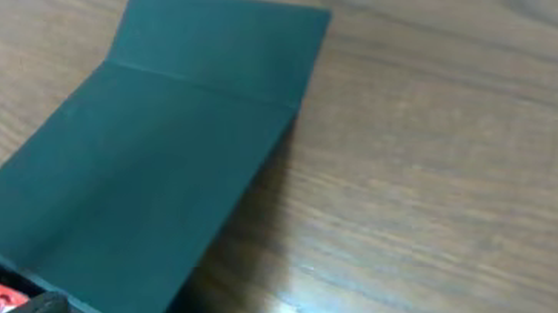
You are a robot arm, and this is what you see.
Measured from the camera, pixel (17, 286) is 38.2 centimetres away.
When pixel (222, 31) and pixel (168, 286) are compared by distance to the camera, the closer is pixel (168, 286).
The distance separating pixel (17, 286) and pixel (449, 301) is roughly 30.9 centimetres.
The scene depth at pixel (177, 34) is 42.7 centimetres.
The distance from the camera to pixel (449, 301) is 28.8 centimetres.
Pixel (471, 261) lies at roughly 28.8 centimetres from the camera.
The 3D distance between pixel (471, 261) and pixel (177, 34) comes to 29.4 centimetres.
Pixel (303, 115) has a depth from the camera of 35.8 centimetres.
